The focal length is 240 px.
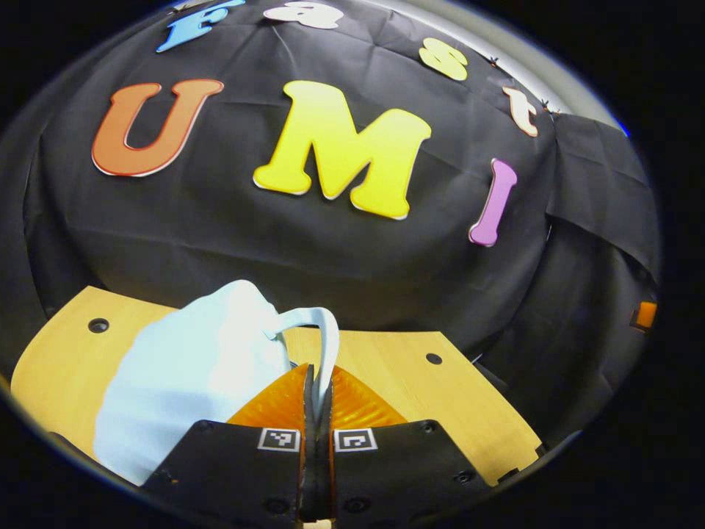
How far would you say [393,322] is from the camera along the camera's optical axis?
62.7cm

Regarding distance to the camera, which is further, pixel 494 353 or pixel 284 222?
pixel 494 353

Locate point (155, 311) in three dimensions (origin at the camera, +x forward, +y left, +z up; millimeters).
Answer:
(374, 432, -117)

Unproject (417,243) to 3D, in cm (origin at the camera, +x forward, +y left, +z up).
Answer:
(54.7, -15.7, 5.7)

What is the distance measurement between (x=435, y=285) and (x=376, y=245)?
23.0 centimetres

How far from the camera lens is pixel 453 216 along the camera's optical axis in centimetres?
55.1

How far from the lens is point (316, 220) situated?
453mm

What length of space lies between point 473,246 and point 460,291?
0.155 m

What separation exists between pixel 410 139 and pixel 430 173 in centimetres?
9.9

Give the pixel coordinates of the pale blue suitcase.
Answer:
(184, 382)

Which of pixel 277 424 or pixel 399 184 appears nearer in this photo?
pixel 277 424

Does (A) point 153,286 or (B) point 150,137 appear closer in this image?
(B) point 150,137

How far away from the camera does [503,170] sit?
0.555 metres

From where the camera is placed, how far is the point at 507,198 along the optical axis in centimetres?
59.4

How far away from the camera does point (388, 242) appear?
0.521 meters

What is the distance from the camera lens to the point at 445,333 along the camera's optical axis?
700 millimetres

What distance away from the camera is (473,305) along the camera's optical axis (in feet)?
2.265

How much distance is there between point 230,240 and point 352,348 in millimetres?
385
